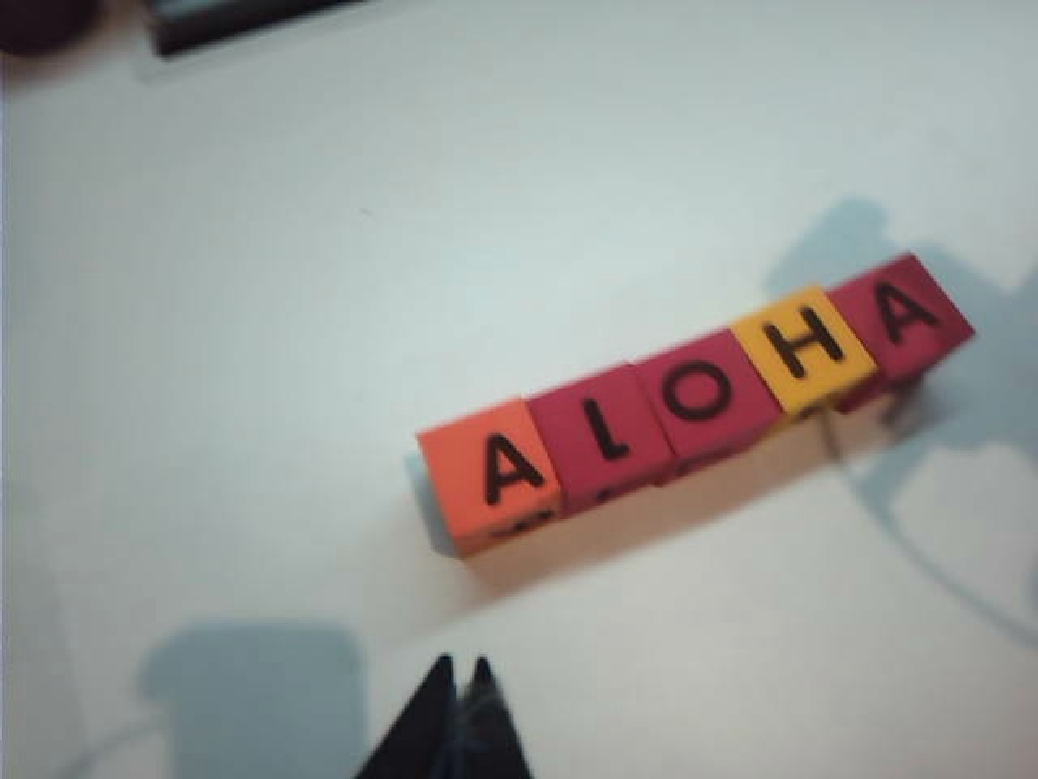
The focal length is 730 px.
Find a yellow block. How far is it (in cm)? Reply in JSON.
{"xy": [802, 348], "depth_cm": 32.9}
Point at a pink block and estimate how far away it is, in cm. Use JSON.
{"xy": [910, 325], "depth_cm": 33.4}
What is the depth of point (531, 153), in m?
0.437
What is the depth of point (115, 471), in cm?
36.4
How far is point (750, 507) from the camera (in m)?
0.356
